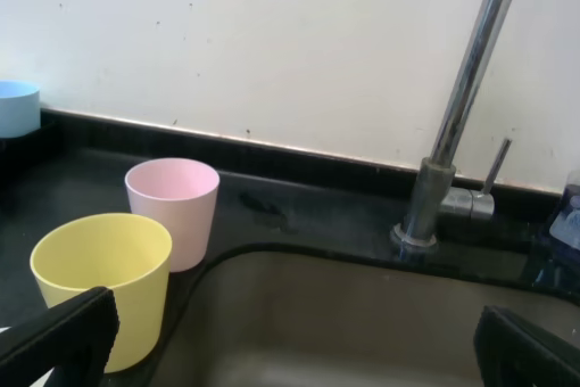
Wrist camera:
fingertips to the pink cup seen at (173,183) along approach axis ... 23 cm
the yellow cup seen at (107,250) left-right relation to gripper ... left
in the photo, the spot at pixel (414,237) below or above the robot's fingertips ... above
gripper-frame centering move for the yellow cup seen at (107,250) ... left: 14 cm, down: 9 cm
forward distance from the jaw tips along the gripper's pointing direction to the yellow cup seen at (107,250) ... 14 cm
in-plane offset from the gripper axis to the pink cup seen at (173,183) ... left: 12 cm, down: 9 cm
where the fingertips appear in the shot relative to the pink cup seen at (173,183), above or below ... below
